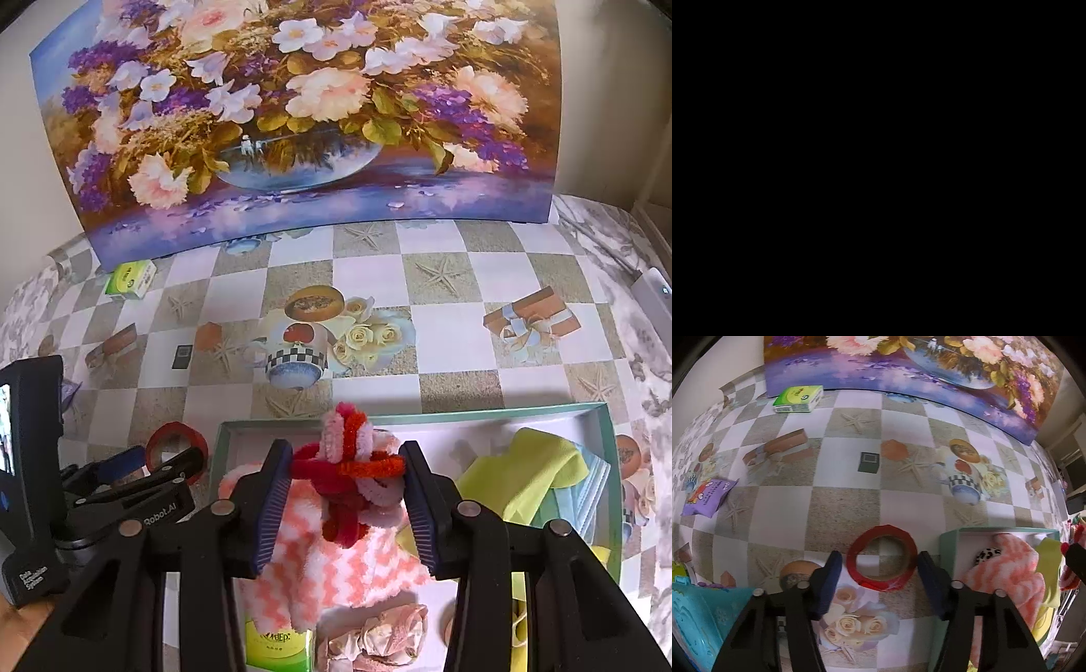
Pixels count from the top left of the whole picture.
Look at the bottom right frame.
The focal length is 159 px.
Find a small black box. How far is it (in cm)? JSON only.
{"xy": [868, 462], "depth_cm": 15.9}
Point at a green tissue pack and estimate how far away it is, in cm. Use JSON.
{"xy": [798, 399], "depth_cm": 15.2}
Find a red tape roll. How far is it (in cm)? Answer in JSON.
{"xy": [881, 556], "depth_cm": 13.6}
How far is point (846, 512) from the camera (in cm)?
14.3
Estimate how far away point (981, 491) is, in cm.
17.1
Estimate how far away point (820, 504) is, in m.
0.14
